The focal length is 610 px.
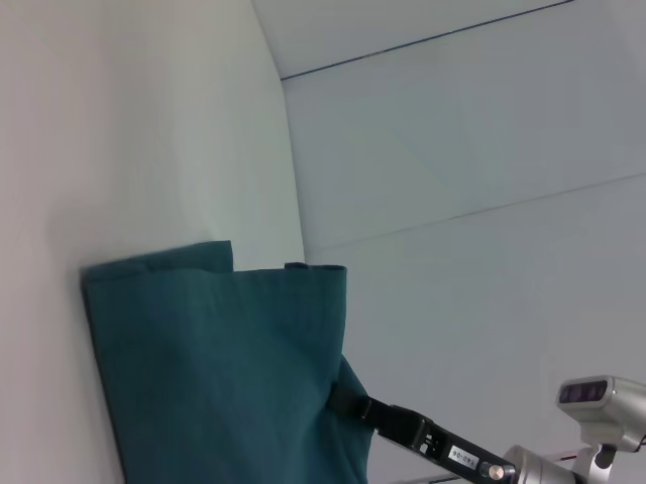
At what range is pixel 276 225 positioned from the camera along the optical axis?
32.49 inches

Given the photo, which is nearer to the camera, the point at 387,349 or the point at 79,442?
the point at 79,442

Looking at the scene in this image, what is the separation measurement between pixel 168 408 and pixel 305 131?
2.885ft

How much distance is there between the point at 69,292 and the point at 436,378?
25.83 inches

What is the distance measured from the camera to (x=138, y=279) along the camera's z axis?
0.301 m

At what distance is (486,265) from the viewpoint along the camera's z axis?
0.904m

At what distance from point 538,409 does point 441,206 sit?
338 mm

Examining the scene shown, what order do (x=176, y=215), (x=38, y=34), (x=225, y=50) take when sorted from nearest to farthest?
1. (x=38, y=34)
2. (x=176, y=215)
3. (x=225, y=50)

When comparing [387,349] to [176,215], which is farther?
[387,349]

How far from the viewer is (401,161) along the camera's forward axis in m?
1.037

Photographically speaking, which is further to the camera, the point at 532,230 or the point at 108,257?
the point at 532,230

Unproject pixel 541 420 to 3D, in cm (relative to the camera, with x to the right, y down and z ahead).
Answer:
(28.6, 22.3, 78.9)

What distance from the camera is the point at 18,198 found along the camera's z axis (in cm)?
26.3

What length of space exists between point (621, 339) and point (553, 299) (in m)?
0.095

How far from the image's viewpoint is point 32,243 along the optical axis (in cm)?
26.5

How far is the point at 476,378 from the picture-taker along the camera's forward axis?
83.7cm

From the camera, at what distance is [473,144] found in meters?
1.008

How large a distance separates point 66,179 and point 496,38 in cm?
97.0

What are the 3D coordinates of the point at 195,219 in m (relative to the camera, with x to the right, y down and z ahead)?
(-0.096, -0.021, 0.490)

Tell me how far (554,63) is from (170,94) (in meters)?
0.771

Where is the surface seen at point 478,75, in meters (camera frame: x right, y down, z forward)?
(0.282, -0.297, 1.072)

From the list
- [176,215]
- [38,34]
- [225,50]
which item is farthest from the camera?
[225,50]

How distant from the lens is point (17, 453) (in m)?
0.226
